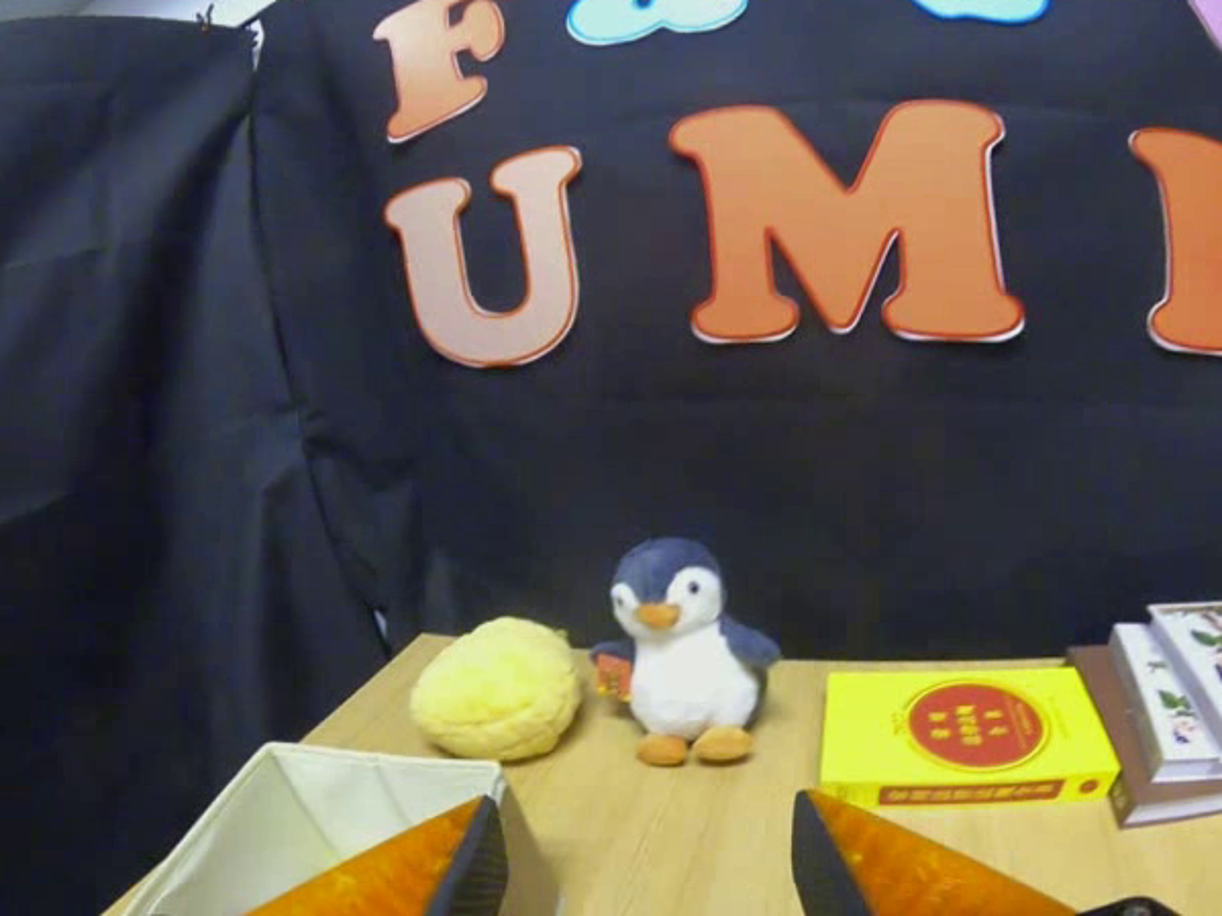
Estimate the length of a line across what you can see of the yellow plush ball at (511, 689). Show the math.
Actual size ≈ 16.4 cm
Edges: (415, 680), (583, 697)
Size in pixels = sqrt((583 - 415)^2 + (697 - 680)^2) = 169 px
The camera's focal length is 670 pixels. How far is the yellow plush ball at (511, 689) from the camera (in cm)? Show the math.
Depth = focal length * actual size / size in pixels = 670 * 16.4 / 169 = 65.0 cm
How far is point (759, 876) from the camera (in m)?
0.451
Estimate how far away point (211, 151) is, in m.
0.787
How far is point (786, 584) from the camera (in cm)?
82.3
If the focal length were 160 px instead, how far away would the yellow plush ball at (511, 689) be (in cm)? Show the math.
Depth = focal length * actual size / size in pixels = 160 * 16.4 / 169 = 15.5 cm
